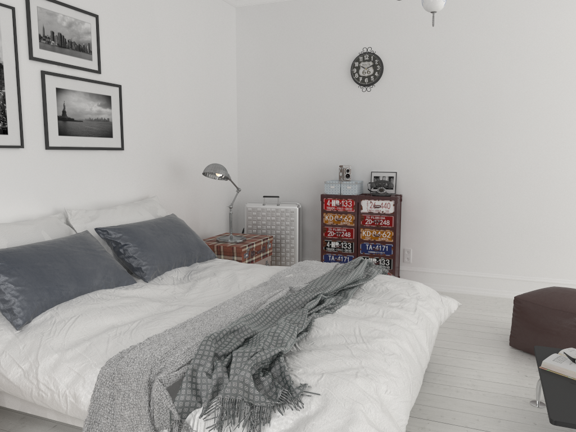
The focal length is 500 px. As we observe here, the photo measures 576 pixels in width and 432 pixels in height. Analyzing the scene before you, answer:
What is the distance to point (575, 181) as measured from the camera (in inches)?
171

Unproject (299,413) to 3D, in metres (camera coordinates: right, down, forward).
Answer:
(0.04, 0.67, 1.68)

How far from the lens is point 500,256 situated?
4.64m

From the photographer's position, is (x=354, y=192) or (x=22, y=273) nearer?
(x=22, y=273)

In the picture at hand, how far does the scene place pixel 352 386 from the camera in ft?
5.79

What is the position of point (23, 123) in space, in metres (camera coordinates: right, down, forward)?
(-1.59, -0.56, 3.00)

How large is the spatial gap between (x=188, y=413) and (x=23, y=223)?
5.61ft

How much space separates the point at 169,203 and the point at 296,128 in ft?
5.36

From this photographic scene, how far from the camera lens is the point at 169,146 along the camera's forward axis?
436 cm

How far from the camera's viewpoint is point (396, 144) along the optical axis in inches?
192

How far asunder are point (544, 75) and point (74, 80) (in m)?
3.81

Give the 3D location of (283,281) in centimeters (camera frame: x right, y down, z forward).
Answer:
(-2, 38, 292)

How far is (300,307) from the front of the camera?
249cm

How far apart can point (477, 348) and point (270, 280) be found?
1566 millimetres

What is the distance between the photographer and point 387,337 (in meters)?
2.25

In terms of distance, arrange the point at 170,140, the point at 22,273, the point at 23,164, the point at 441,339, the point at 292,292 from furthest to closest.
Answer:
the point at 170,140 → the point at 441,339 → the point at 23,164 → the point at 292,292 → the point at 22,273

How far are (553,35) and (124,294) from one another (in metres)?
4.05

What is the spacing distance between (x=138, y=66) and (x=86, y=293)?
6.82ft

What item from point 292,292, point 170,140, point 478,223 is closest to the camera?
point 292,292

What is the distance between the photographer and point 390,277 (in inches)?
127

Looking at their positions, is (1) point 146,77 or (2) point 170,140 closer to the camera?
(1) point 146,77

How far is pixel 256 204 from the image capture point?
518 centimetres

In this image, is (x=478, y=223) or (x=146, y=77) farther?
(x=478, y=223)
